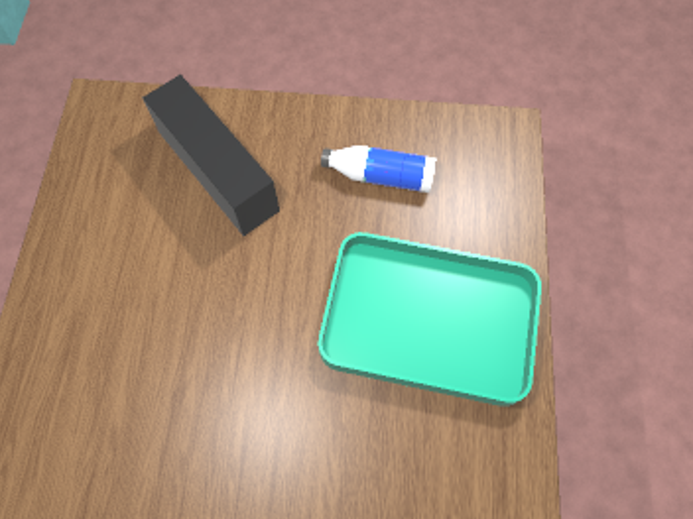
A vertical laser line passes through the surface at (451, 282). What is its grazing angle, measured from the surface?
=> Approx. 90°.
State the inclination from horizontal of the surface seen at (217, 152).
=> Approx. 0°.
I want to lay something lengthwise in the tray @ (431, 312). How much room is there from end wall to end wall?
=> Approx. 288 millimetres.
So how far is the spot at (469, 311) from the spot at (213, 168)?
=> Approx. 431 millimetres.
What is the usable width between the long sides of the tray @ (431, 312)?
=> Approx. 194 millimetres.
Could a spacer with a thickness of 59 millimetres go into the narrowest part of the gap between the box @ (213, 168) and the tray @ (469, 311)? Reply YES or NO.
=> YES.
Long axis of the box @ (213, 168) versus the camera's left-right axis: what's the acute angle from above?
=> Approx. 51°.
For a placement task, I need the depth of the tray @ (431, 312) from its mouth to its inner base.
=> Approx. 32 millimetres.
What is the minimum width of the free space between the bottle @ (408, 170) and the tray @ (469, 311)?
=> Approx. 94 millimetres.
